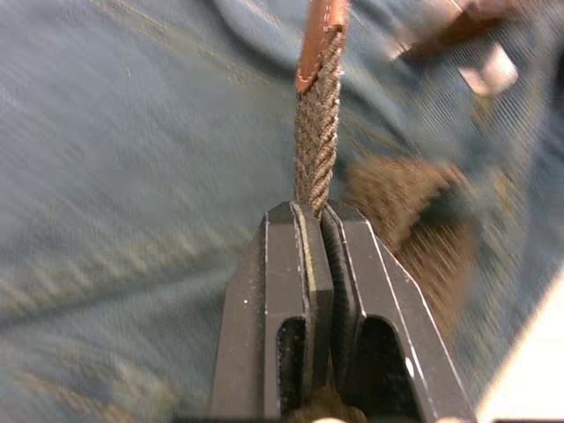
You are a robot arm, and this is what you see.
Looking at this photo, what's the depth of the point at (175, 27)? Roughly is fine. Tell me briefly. It's roughly 17 cm from the lens.
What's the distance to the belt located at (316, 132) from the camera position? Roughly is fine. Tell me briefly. The camera is 9 cm from the belt located at (316, 132).
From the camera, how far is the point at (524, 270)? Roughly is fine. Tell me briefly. The depth is 14 cm.
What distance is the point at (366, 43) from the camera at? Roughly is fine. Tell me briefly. It's 17 cm away.
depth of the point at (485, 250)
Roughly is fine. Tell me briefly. Roughly 13 cm from the viewpoint.
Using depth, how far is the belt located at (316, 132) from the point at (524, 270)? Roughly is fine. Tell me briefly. About 11 cm apart.
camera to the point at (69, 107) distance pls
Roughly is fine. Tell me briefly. Depth: 14 cm.
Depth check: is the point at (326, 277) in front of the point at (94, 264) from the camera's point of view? yes
